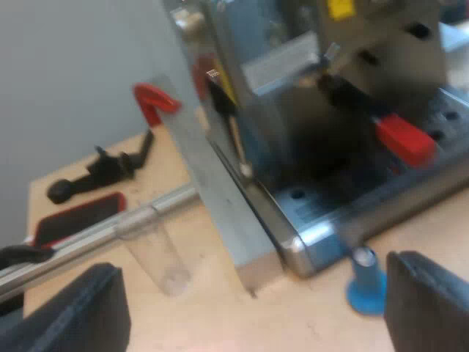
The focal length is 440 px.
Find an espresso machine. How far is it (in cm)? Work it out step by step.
Position in the image: (338, 124)
Edge pixels: (212, 146), (446, 72)
Size in pixels = √((446 − 212)² + (146 − 72)²) = 245 px
Actual size ≈ 33.7 cm
Distance from the camera = focal length × actual size ÷ size in pixels = 440 × 33.7 ÷ 245 = 60.5 cm
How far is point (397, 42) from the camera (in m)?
0.553
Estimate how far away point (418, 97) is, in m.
0.605
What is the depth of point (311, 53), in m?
0.382
